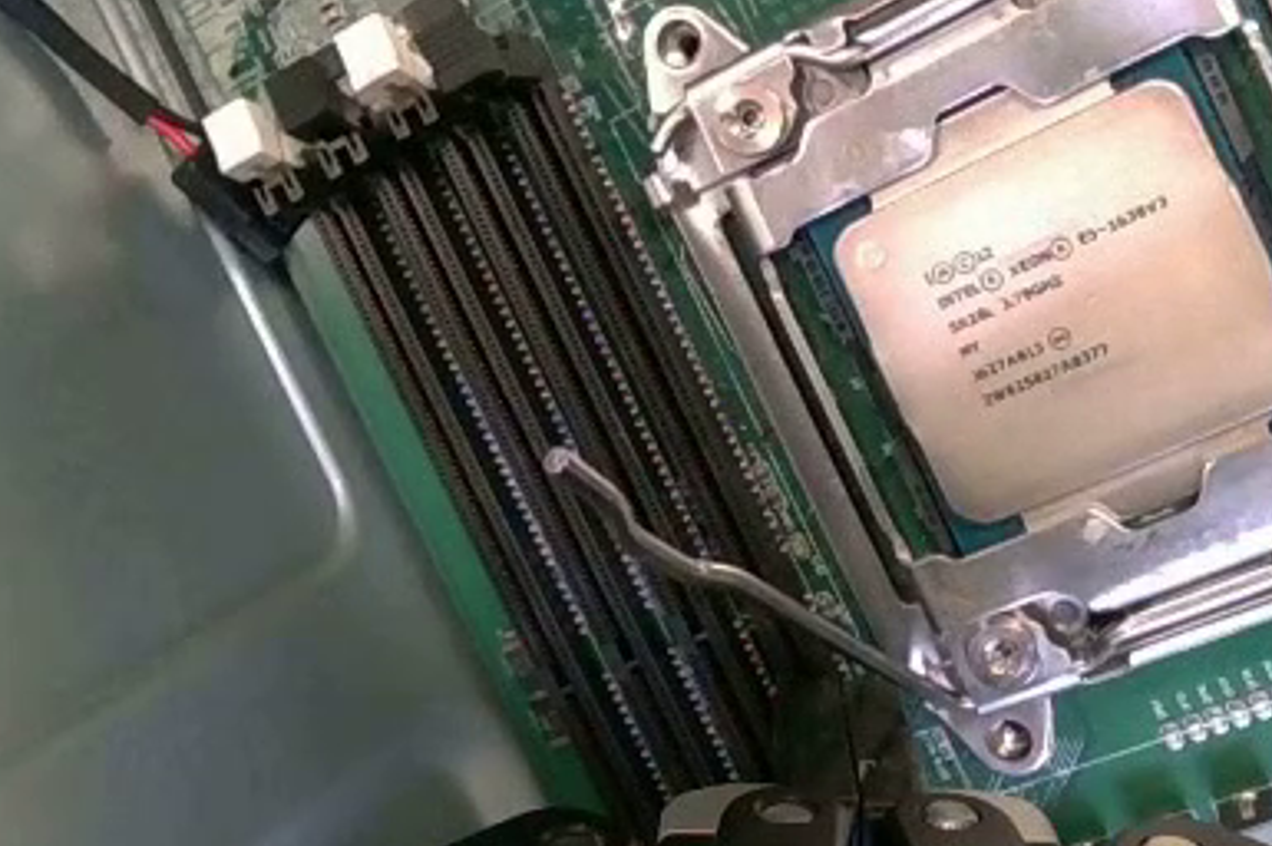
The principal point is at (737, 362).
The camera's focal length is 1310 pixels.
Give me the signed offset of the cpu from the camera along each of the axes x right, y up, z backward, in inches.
(1.5, 0.2, -5.6)
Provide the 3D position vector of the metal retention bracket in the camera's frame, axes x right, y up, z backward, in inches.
(1.6, 1.4, -5.4)
